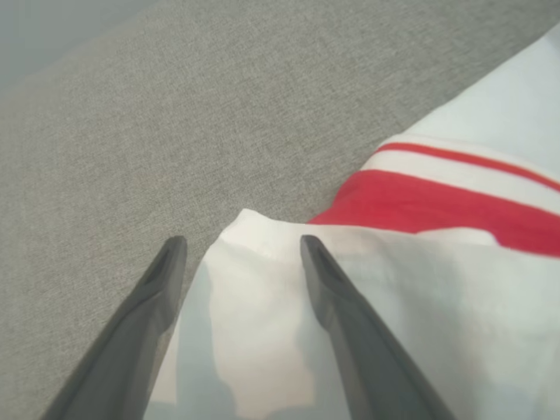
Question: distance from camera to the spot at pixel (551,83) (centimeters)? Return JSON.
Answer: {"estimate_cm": 12.1}

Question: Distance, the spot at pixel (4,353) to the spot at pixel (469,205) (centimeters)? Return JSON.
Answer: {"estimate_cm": 21.5}

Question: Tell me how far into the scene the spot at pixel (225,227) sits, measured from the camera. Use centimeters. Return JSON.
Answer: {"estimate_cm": 13.0}

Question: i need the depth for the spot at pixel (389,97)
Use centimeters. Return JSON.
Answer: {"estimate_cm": 14.3}

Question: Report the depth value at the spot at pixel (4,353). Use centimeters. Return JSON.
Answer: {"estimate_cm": 12.3}

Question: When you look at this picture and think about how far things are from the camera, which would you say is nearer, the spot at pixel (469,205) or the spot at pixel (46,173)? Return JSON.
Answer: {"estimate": "spot at pixel (469,205)"}

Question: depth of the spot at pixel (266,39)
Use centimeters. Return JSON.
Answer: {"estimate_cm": 16.9}

